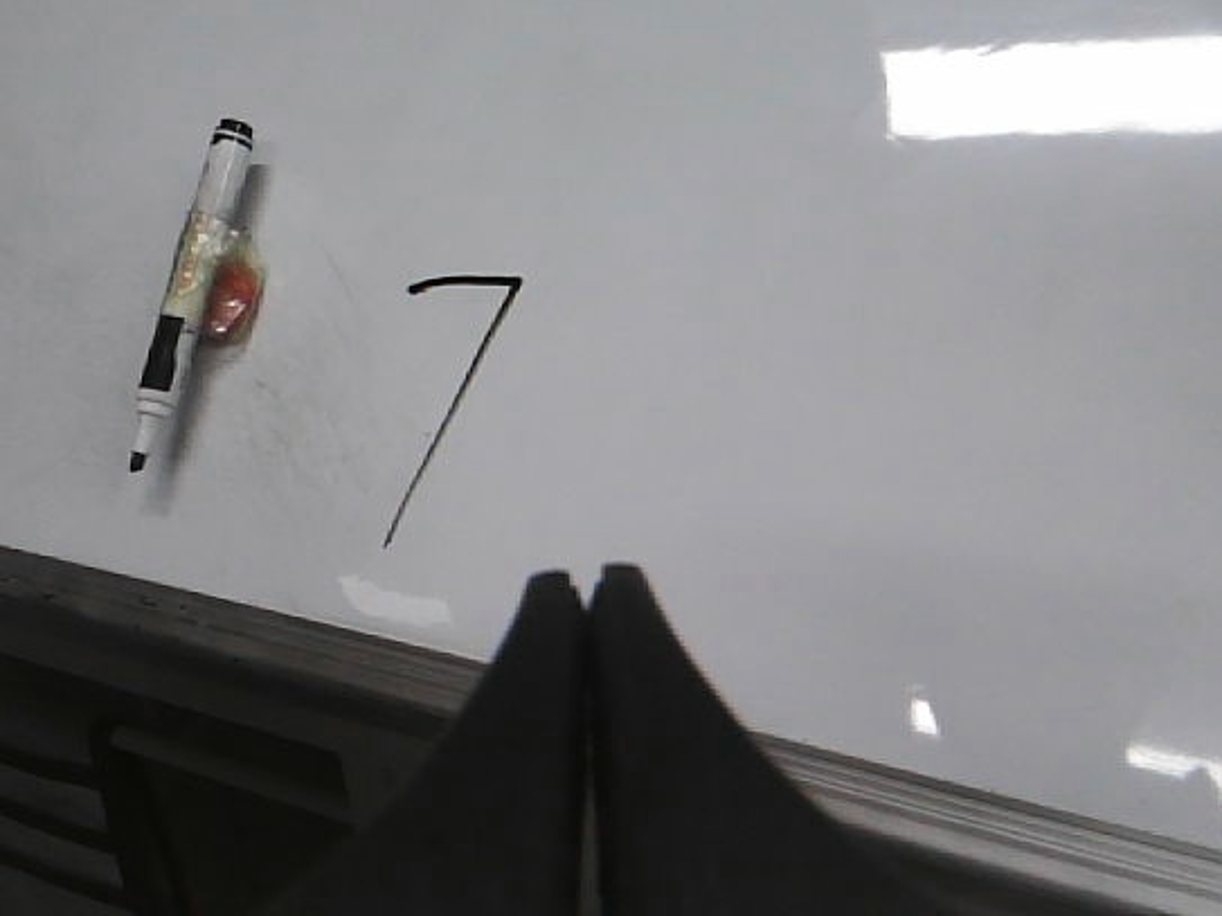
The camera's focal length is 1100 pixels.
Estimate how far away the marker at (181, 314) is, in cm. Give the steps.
Real size ≈ 13.6 cm
Edges: (134, 472), (239, 123)
Apparent size = √((239 - 134)² + (472 - 123)²) = 364 px
Depth = focal length × real size / apparent size = 1100 × 13.6 / 364 = 41.1 cm
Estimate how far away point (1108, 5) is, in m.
0.33
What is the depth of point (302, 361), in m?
0.41
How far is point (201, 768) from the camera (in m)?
0.51
